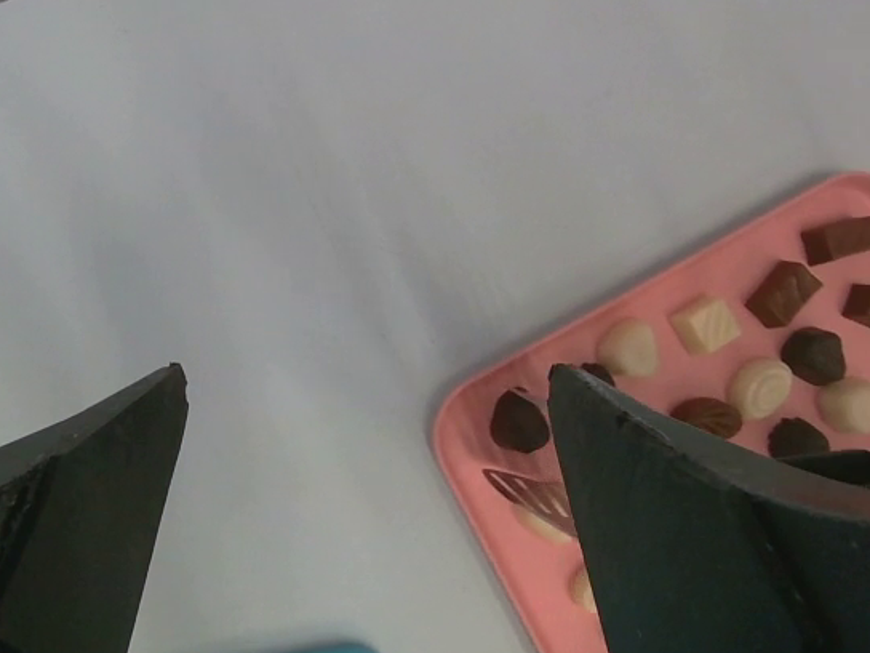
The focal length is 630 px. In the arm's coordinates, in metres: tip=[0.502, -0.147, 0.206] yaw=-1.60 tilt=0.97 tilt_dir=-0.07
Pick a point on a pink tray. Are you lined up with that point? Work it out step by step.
Pink tray: pixel (534, 568)
Going straight down, the gripper lands at: (346, 360)
Gap right in the image ≈ 0.101 m
Gap up in the image ≈ -0.114 m
Image right, in the arm's axes = (cos(yaw), sin(yaw)) = (cos(-1.60), sin(-1.60)) = (-0.029, -1.000)
Image up, in the arm's axes = (-sin(yaw), cos(yaw)) = (1.000, -0.029)
Move = gap right × image right + gap up × image up = 0.101 × (-0.029, -1.000) + (-0.114) × (1.000, -0.029) = (-0.117, -0.098) m
Goal = tip + move = (0.502, -0.147) + (-0.117, -0.098) = (0.385, -0.245) m
Length of the move = √((-0.117)² + (-0.098)²) = 0.153 m
Lined up (within 0.02 m)? 0.153 ≥ 0.02, so no
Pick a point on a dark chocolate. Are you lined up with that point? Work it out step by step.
Dark chocolate: pixel (520, 429)
Going straight down, the gripper lands at: (346, 360)
Gap right in the image ≈ 0.092 m
Gap up in the image ≈ -0.037 m
Image right, in the arm's axes = (cos(yaw), sin(yaw)) = (cos(-1.60), sin(-1.60)) = (-0.029, -1.000)
Image up, in the arm's axes = (-sin(yaw), cos(yaw)) = (1.000, -0.029)
Move = gap right × image right + gap up × image up = 0.092 × (-0.029, -1.000) + (-0.037) × (1.000, -0.029) = (-0.040, -0.091) m
Goal = tip + move = (0.502, -0.147) + (-0.040, -0.091) = (0.462, -0.238) m
Length of the move = √((-0.040)² + (-0.091)²) = 0.099 m
Lined up (within 0.02 m)? 0.099 ≥ 0.02, so no
